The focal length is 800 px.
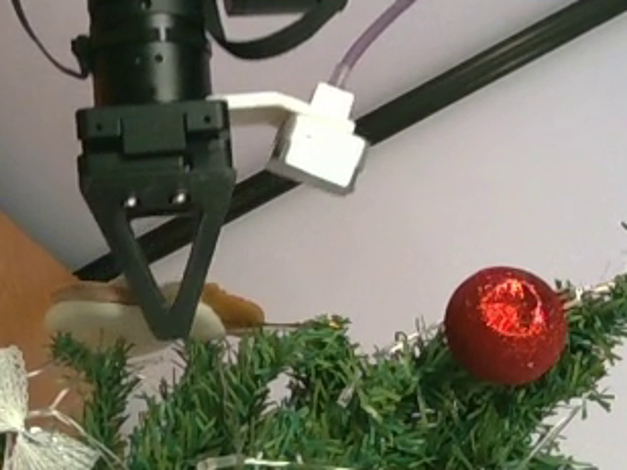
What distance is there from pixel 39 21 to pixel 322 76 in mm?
330

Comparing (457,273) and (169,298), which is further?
(457,273)

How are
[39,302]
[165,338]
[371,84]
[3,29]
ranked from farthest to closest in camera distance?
[371,84] > [39,302] > [3,29] > [165,338]

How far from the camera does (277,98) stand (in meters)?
0.365

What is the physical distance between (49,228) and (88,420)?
2.046 feet

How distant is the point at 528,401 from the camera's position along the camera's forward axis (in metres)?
0.364

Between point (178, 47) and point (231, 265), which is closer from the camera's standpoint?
point (178, 47)

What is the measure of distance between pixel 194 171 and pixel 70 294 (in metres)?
0.125

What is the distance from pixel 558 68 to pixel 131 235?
2.477 feet

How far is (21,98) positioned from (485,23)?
1.780ft

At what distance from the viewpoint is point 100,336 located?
420 mm

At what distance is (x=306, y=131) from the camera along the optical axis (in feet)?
1.203

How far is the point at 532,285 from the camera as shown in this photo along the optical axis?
0.334 metres

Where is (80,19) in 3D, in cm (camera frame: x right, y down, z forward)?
(-23.6, -21.9, 78.4)

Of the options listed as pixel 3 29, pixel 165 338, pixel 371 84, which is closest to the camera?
pixel 165 338

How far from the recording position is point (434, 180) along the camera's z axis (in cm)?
94.9

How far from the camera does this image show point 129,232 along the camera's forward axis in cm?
34.1

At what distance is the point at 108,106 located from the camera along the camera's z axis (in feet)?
1.075

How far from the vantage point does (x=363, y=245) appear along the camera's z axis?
3.078ft

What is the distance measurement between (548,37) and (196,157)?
737mm

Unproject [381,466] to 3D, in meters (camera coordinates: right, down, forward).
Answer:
(0.028, 0.097, 0.340)

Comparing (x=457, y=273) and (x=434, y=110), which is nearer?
(x=457, y=273)

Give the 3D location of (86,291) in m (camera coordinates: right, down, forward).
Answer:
(-0.119, 0.030, 0.412)
